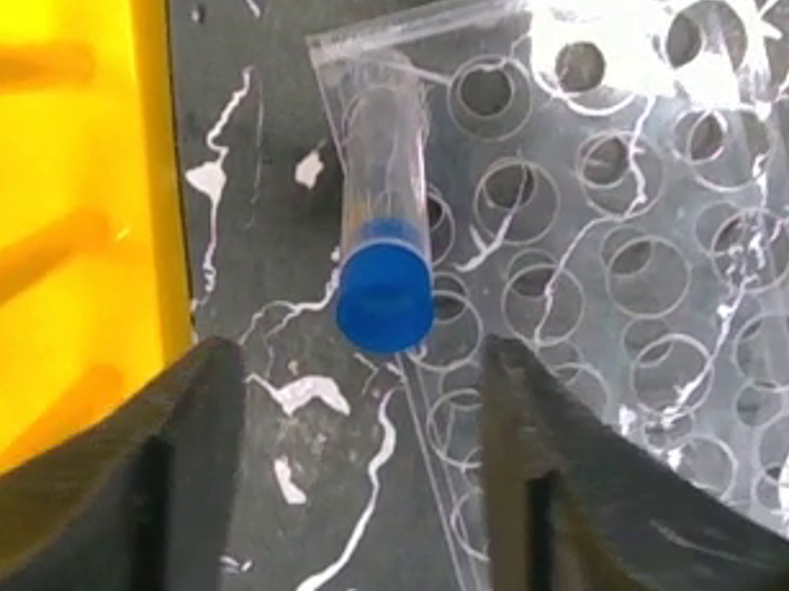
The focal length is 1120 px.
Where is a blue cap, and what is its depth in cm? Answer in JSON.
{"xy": [384, 301], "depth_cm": 14.0}
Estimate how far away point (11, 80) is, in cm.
17.4
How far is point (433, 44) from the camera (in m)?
0.22
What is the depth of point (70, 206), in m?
0.22
